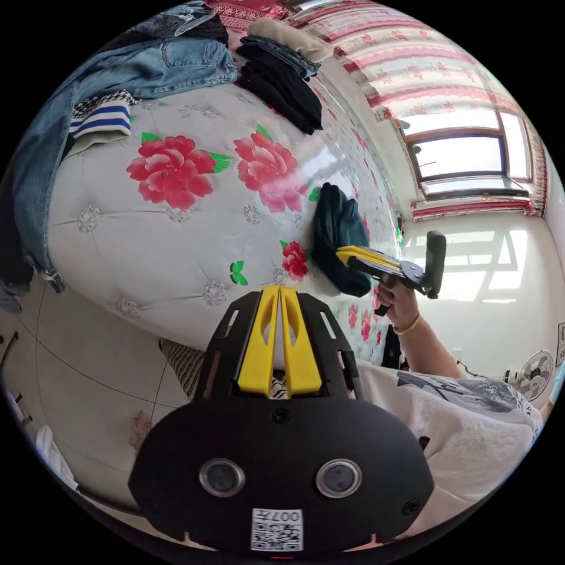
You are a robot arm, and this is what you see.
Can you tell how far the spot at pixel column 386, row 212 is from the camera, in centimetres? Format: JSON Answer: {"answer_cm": 118.2}
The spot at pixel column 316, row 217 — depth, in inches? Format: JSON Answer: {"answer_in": 14.8}
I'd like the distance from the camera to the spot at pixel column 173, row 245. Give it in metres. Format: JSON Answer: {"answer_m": 0.171}
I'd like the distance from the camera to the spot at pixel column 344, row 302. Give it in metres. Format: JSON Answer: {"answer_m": 0.478}
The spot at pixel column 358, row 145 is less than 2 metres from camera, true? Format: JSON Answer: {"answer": true}
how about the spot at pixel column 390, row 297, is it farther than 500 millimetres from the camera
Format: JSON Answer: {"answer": false}
